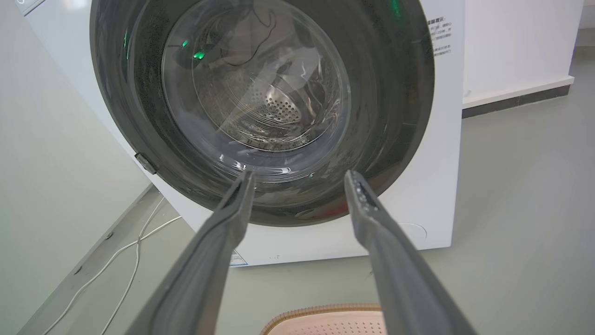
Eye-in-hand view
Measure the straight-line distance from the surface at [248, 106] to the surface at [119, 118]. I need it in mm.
224 mm
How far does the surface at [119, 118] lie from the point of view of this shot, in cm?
38.9 cm
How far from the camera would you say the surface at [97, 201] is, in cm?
109.4 cm
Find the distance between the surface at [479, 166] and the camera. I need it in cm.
73.7 cm
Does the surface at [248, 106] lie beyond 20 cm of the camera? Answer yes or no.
yes
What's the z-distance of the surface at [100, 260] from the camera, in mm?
1054 mm
